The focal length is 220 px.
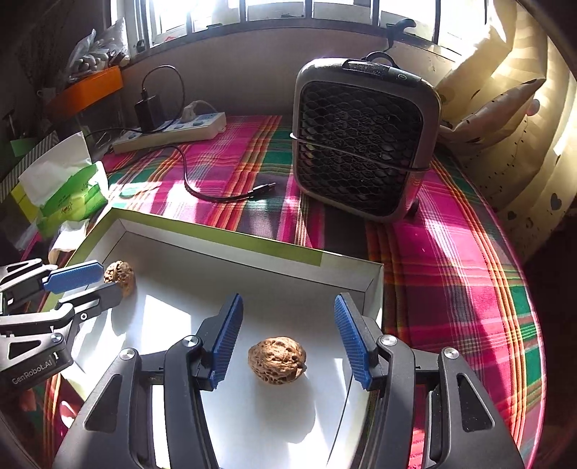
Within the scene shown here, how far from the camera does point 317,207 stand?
204 millimetres

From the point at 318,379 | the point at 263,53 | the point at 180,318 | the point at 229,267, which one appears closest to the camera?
the point at 318,379

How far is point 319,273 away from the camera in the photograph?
0.143 meters

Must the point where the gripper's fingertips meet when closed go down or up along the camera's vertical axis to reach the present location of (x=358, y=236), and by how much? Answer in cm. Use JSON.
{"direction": "up", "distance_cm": 4.2}

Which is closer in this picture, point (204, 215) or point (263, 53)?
point (204, 215)

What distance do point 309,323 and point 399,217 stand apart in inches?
4.50

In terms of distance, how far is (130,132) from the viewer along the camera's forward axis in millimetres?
353

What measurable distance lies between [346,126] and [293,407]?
0.186 metres

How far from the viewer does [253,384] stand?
11.1 centimetres

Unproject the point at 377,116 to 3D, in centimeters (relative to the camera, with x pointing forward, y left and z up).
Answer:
(12.4, -6.1, 8.5)

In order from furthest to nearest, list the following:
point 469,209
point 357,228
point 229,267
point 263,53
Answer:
point 263,53
point 469,209
point 357,228
point 229,267

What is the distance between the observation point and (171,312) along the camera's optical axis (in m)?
0.139

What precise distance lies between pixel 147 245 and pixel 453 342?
26.9 cm

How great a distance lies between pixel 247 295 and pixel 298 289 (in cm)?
3.5

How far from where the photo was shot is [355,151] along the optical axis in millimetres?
150

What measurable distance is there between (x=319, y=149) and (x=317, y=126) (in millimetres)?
19

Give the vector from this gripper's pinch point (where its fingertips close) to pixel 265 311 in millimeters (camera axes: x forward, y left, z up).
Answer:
(11, 15, -9)

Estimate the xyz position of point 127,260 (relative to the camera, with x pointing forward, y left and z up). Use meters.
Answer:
(0.167, 0.148, -0.017)

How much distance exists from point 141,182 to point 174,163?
5.6 centimetres

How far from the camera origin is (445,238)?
0.182 m

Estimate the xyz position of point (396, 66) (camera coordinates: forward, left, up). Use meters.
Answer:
(0.129, -0.096, 0.153)

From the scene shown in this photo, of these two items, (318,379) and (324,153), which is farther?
(324,153)

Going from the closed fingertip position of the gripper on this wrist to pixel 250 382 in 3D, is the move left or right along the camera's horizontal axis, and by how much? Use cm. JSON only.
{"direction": "left", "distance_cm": 2.2}

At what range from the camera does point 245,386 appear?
109 millimetres

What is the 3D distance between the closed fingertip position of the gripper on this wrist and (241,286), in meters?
0.040

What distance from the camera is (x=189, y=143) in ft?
1.052

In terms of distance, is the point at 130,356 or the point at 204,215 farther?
the point at 204,215
